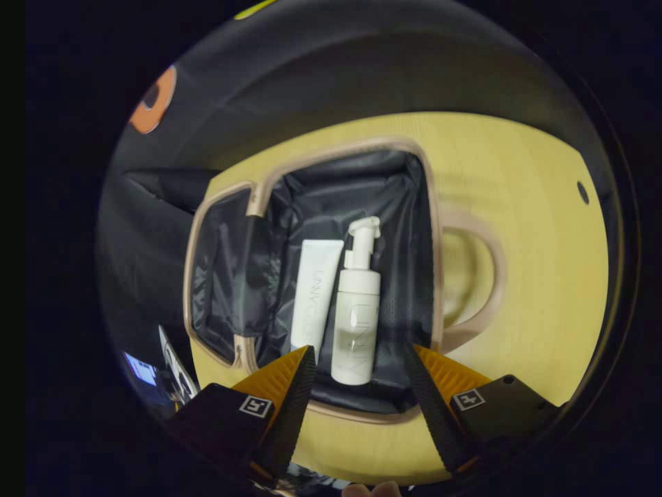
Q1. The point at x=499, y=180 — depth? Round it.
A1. 27 cm

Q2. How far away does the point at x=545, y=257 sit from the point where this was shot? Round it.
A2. 21 cm

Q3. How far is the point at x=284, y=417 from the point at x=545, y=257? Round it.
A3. 36 cm

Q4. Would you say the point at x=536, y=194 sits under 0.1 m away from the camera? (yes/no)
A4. no

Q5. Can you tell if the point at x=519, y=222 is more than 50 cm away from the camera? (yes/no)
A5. no

